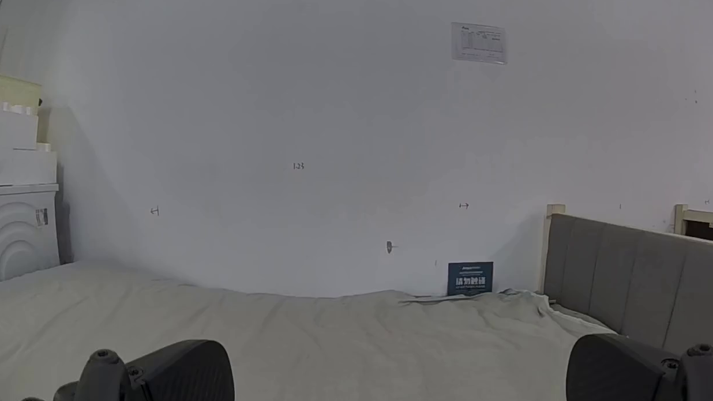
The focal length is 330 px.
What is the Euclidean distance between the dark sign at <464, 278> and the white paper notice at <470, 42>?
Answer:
around 91.8 cm
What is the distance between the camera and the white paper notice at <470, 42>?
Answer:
around 120.2 cm
